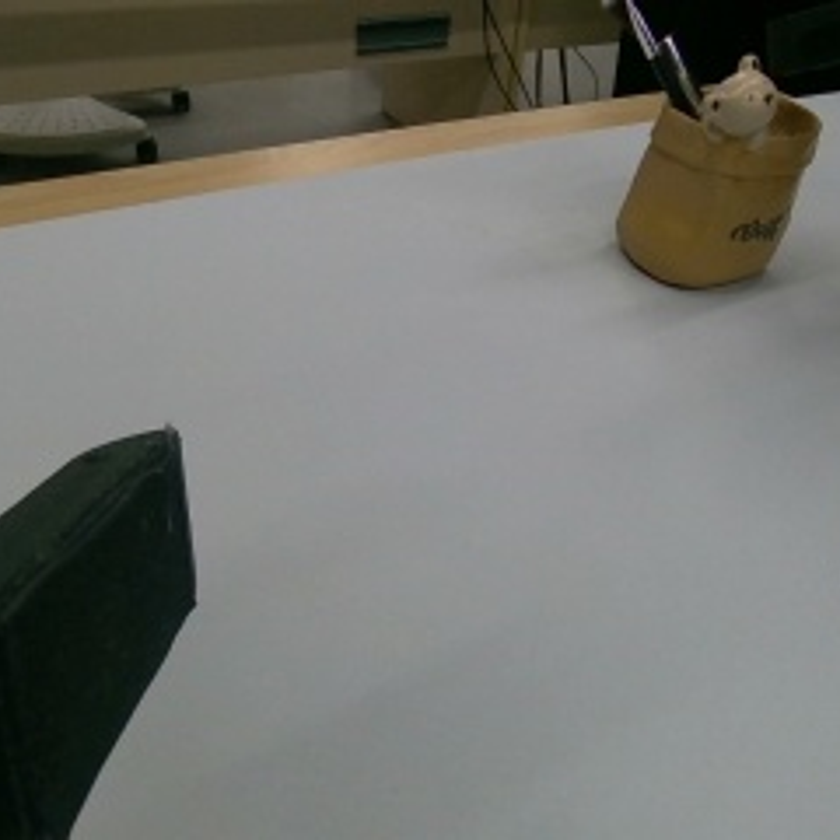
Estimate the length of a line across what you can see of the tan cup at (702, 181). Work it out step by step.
Actual span ≈ 7.6 cm
Edges: (641, 158), (788, 214)
Span in the image = √((788 - 641)² + (214 - 158)²) = 157 px
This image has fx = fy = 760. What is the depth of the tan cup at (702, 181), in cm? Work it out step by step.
Distance from the camera = focal length · actual span / span in the image = 760 · 7.6 / 157 = 36.8 cm
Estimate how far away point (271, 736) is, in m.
0.20
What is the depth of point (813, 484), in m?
0.28
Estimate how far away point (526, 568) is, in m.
0.24
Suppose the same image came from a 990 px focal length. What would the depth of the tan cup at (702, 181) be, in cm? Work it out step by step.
Distance from the camera = focal length · actual span / span in the image = 990 · 7.6 / 157 = 47.9 cm
